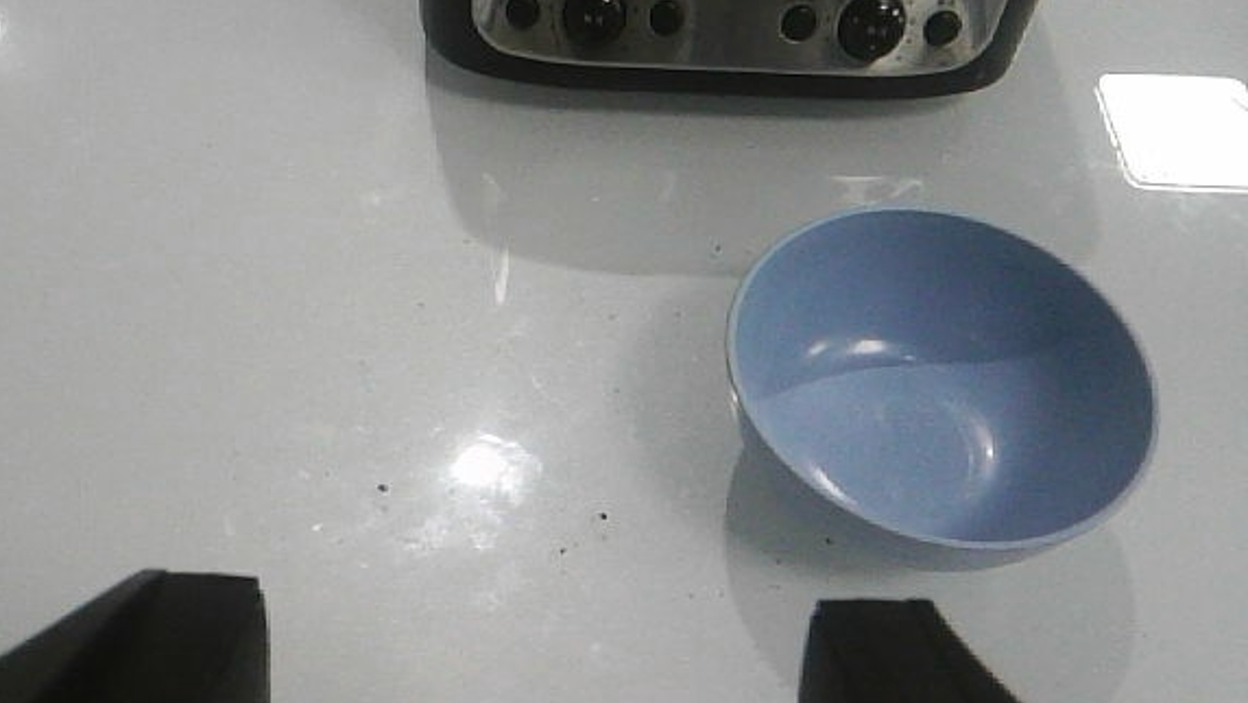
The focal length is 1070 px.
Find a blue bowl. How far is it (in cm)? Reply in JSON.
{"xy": [930, 374], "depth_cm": 40.2}
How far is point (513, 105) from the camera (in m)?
0.489
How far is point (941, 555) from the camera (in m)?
0.317
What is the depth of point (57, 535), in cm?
36.3
